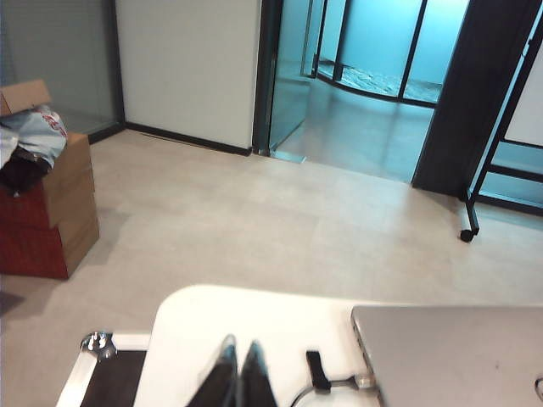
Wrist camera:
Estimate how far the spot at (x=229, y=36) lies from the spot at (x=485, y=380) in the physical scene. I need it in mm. 2284 millimetres
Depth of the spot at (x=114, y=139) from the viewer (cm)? 260.5 centimetres
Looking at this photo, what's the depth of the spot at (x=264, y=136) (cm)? 256.3 centimetres
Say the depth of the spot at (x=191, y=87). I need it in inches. 98.3 inches
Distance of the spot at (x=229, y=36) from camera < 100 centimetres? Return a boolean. False
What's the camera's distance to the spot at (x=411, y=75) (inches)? 139.6 inches
